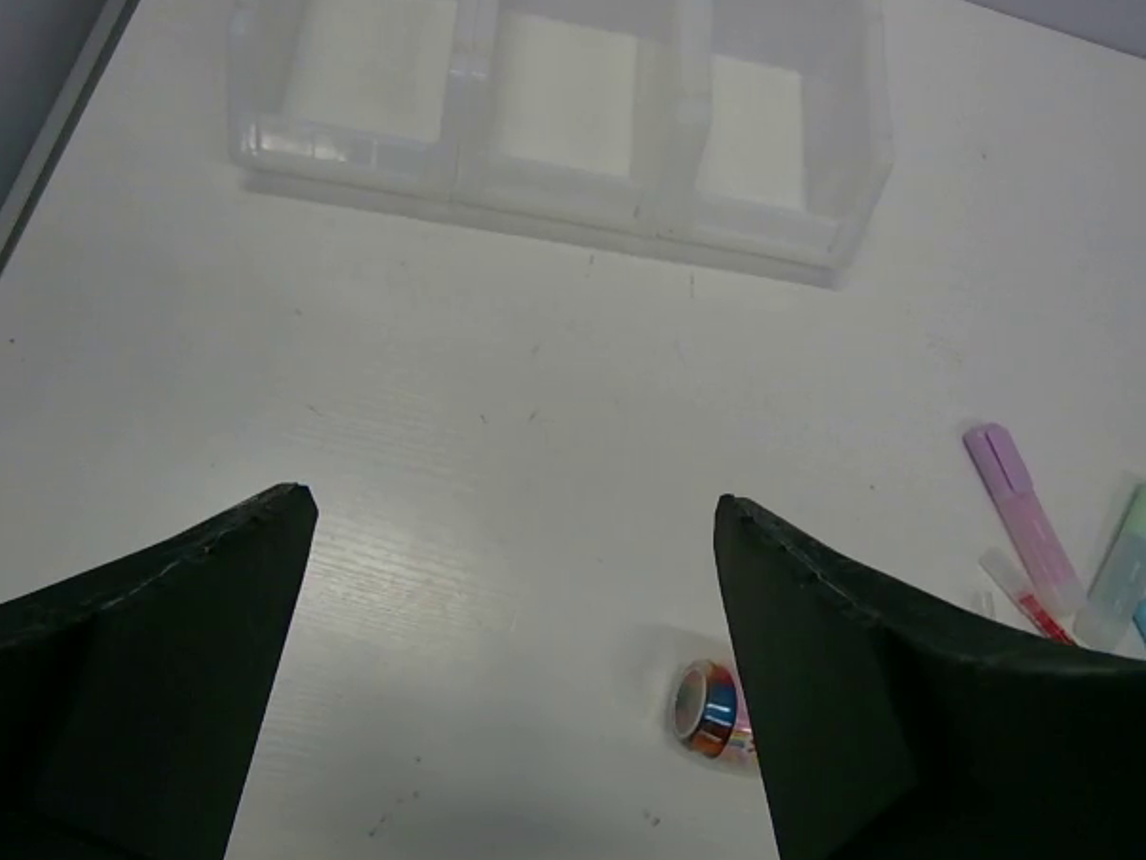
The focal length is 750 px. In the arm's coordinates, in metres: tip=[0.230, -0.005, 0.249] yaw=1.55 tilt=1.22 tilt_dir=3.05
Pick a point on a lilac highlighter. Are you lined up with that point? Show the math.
Lilac highlighter: pixel (997, 456)
Going straight down, the gripper lands at: (437, 613)
Error right in the image ≈ 0.327 m
Error up in the image ≈ 0.096 m
Image right, in the arm's axes = (cos(yaw), sin(yaw)) = (cos(1.55), sin(1.55)) = (0.021, 1.000)
Image up, in the arm's axes = (-sin(yaw), cos(yaw)) = (-1.000, 0.021)
Move = error right × image right + error up × image up = 0.327 × (0.021, 1.000) + 0.096 × (-1.000, 0.021) = (-0.089, 0.329) m
Target = tip + move = (0.230, -0.005) + (-0.089, 0.329) = (0.141, 0.324) m
Distance to move = √((-0.089)² + 0.329²) = 0.341 m
Lined up (within 0.02 m)? 0.341 ≥ 0.02, so no
